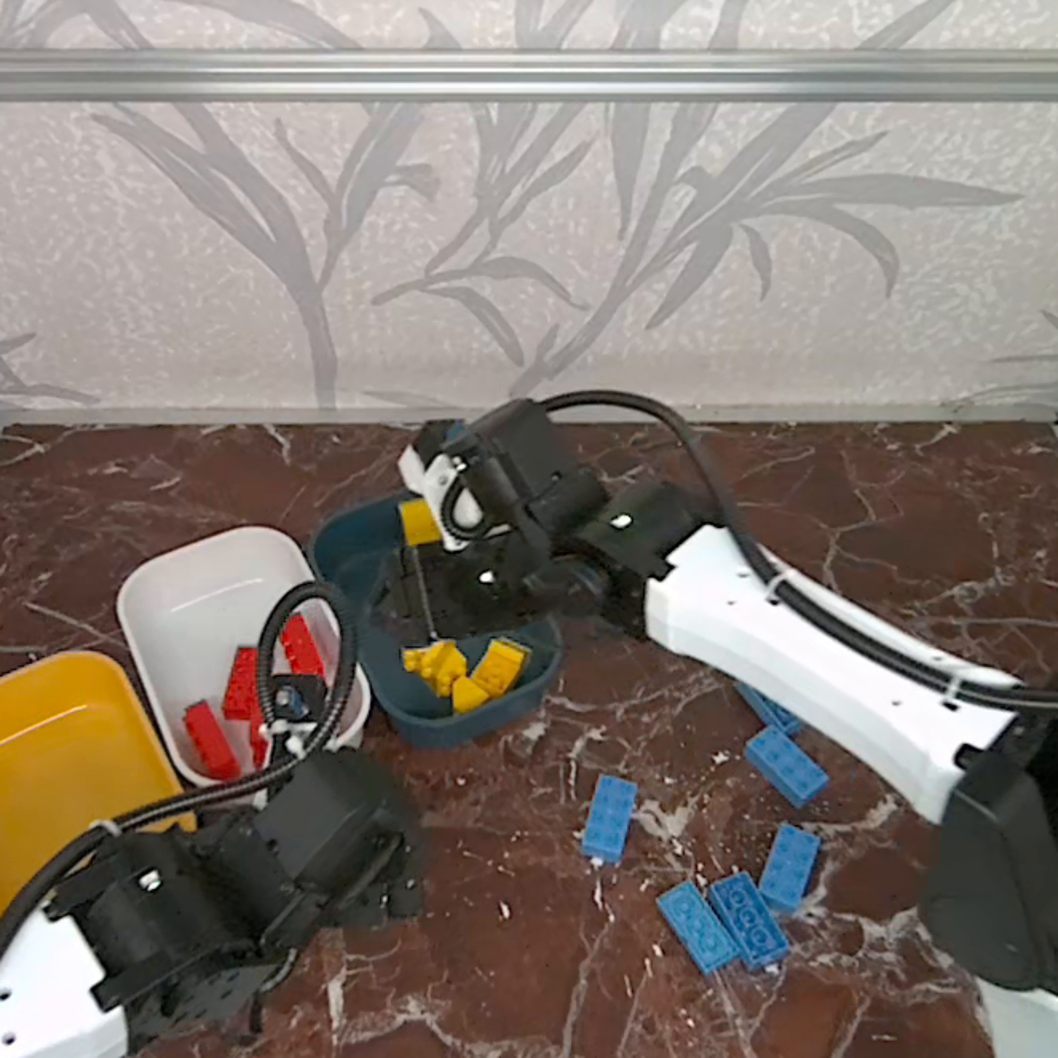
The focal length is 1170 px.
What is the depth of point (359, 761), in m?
0.601
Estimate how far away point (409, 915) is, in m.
0.694
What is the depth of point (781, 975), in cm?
86.9
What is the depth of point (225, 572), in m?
1.050
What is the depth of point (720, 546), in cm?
61.5
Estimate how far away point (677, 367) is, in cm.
121.9
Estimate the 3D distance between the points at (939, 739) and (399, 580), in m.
0.360
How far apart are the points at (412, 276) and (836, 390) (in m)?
0.475
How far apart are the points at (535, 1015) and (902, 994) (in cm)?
27.0
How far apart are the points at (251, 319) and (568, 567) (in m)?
0.644
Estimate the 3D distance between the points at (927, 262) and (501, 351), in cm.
42.5
